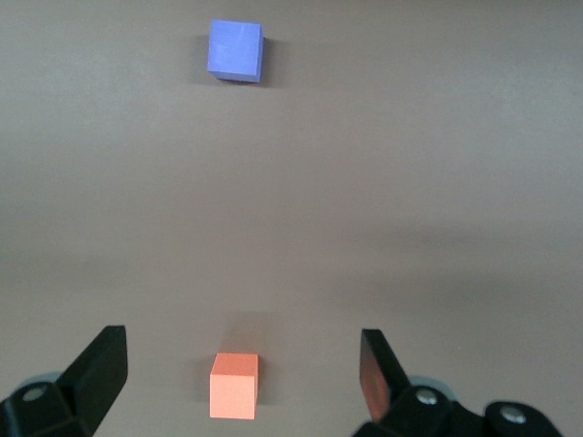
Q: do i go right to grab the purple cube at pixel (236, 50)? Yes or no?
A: No
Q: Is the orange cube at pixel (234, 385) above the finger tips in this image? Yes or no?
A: No
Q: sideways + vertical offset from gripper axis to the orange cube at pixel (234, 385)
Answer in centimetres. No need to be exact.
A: 4 centimetres to the left and 24 centimetres down
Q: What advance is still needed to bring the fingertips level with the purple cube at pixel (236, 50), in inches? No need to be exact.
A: 13 inches
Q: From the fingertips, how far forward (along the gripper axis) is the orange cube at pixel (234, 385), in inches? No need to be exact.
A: 14 inches
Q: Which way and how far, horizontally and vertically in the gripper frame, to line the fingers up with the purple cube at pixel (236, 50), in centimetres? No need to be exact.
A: 3 centimetres to the left and 19 centimetres up
